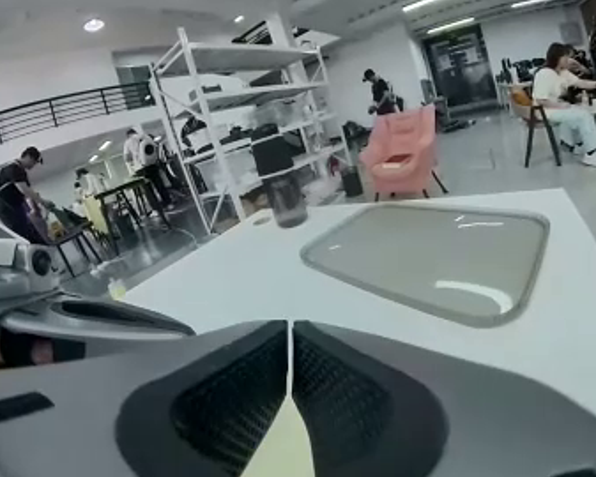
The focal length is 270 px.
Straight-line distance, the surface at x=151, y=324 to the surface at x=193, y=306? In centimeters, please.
It comes to 32.1 cm.
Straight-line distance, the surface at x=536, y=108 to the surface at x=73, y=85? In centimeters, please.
It comes to 970.3 cm.
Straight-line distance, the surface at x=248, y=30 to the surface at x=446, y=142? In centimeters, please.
It comes to 587.6 cm.
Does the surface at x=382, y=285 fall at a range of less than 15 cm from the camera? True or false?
false
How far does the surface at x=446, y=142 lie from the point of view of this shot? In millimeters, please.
The depth is 4186 mm.
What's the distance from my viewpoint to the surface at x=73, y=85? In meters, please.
Somewhere near 5.295 m.
